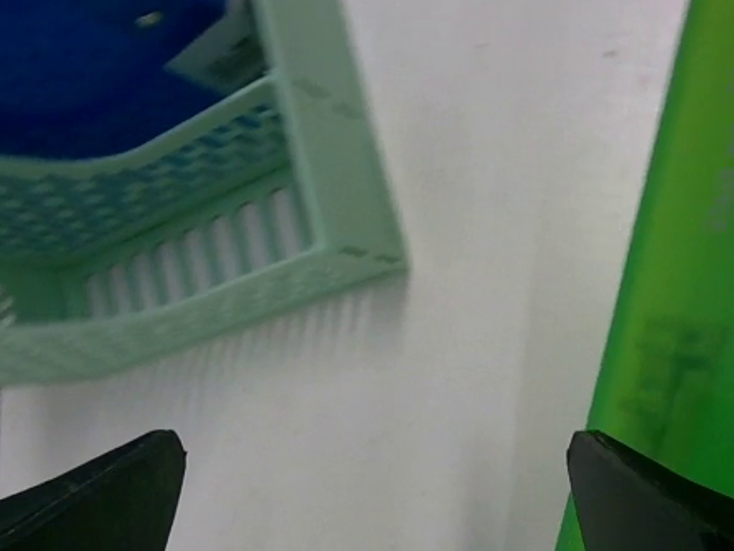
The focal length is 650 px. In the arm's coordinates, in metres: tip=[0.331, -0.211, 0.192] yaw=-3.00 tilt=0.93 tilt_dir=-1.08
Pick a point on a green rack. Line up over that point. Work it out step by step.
Green rack: pixel (15, 270)
Spot straight below the gripper: (551, 396)
Gap right in the image: about -0.332 m
Gap up in the image: about 0.078 m
Image right, in the arm's axes = (cos(yaw), sin(yaw)) = (cos(-3.00), sin(-3.00)) = (-0.990, -0.141)
Image up, in the arm's axes = (-sin(yaw), cos(yaw)) = (0.141, -0.990)
Move = gap right * image right + gap up * image up = -0.332 * (-0.990, -0.141) + 0.078 * (0.141, -0.990) = (0.340, -0.030) m
New position = tip + move = (0.331, -0.211) + (0.340, -0.030) = (0.671, -0.241) m
Distance to move = sqrt(0.340^2 + (-0.030)^2) = 0.341 m
Already lined up (within 0.02 m)? 0.341 >= 0.02, so no
